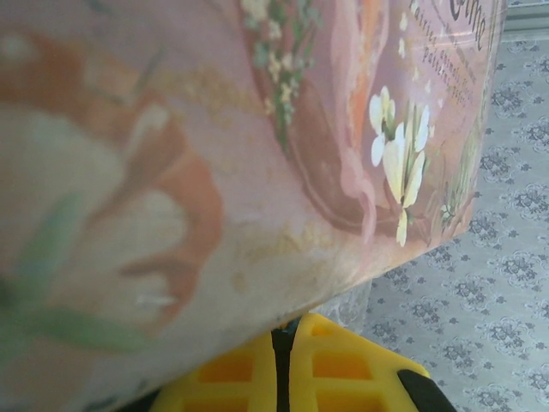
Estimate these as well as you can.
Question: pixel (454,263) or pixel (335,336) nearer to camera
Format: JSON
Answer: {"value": "pixel (335,336)"}

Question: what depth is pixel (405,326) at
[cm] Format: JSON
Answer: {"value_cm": 64.0}

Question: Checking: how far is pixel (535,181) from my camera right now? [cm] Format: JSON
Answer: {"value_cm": 56.4}

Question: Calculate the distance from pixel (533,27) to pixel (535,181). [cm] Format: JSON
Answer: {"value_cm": 26.2}

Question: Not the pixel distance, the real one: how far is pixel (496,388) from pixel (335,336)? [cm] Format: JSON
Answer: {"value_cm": 67.3}

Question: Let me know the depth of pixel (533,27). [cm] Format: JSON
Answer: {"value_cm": 56.6}

